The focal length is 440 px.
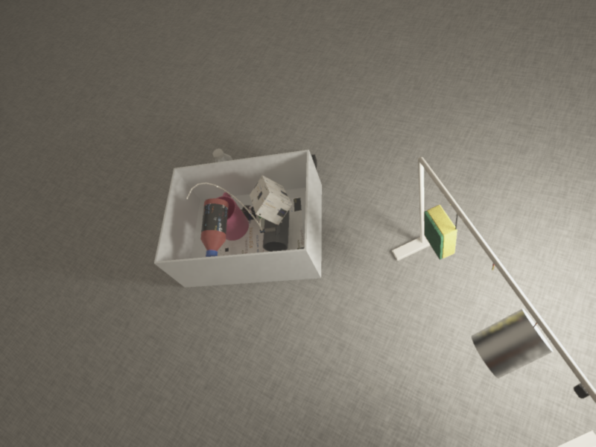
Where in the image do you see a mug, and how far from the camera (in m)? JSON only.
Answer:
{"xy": [510, 343], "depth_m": 0.704}

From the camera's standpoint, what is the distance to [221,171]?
127.7 centimetres

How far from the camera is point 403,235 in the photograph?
3.881 ft

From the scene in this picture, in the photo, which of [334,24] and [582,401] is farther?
[334,24]

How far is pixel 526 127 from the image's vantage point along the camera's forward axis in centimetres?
125.0

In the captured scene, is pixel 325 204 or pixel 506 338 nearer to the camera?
pixel 506 338

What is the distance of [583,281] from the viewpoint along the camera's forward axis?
1015 mm

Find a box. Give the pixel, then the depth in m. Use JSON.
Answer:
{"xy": [270, 200], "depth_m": 1.114}

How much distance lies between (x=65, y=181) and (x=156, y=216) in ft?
1.502

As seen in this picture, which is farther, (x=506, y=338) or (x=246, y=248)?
(x=246, y=248)

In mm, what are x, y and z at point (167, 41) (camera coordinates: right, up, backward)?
(-560, 780, -1896)

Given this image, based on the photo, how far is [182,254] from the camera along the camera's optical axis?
1.271 m

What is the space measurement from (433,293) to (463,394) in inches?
9.34

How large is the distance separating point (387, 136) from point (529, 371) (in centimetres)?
74.3

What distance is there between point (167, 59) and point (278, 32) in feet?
1.571

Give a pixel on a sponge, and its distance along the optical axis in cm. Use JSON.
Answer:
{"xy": [439, 232], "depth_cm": 84.5}

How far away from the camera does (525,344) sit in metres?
0.694

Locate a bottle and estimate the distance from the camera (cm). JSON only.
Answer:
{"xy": [214, 225], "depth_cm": 114.5}

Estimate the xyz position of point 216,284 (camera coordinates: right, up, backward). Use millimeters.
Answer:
(-230, -173, -1249)

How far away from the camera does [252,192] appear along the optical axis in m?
1.207

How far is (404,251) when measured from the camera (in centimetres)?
114.6
